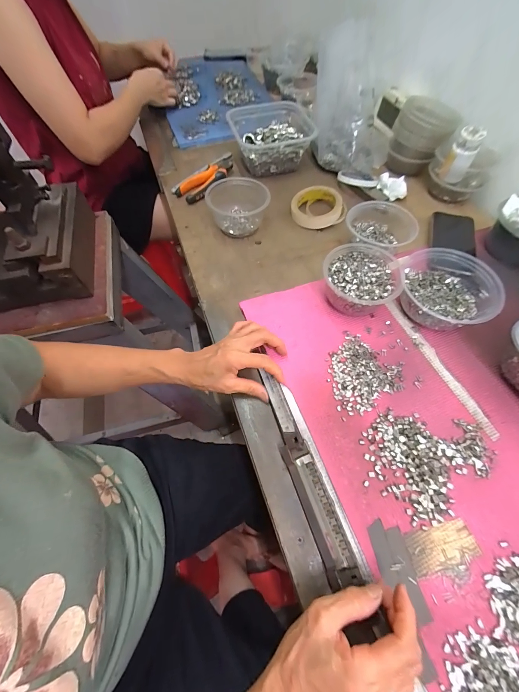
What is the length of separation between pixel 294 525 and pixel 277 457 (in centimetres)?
7.4

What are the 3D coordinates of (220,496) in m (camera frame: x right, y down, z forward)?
(-0.071, 0.269, 0.500)

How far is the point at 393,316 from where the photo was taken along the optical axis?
439 millimetres

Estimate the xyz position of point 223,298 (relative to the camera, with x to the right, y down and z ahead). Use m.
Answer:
(-0.062, -0.081, 0.474)

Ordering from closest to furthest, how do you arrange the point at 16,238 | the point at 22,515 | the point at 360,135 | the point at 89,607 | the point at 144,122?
1. the point at 22,515
2. the point at 89,607
3. the point at 16,238
4. the point at 360,135
5. the point at 144,122

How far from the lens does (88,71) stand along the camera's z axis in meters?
0.68

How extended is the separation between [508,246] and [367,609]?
57.1 cm

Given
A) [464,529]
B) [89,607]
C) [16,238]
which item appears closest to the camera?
[89,607]

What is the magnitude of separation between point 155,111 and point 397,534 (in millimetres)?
1012

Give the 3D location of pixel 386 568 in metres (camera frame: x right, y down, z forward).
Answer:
(0.133, 0.231, 0.290)

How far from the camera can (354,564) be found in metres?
0.28

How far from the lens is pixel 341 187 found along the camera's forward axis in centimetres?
61.7

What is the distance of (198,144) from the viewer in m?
0.70

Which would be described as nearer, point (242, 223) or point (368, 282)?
point (368, 282)

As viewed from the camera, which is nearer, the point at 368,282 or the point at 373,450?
the point at 373,450

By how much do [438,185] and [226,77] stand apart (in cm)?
68.9

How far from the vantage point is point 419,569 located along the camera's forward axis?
0.29 meters

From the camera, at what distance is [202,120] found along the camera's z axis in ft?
2.35

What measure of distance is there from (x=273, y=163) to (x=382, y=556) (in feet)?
2.28

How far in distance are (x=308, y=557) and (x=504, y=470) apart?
0.25 m

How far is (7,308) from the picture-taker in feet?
1.59

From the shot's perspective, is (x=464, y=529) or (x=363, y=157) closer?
(x=464, y=529)

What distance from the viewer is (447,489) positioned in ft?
1.05
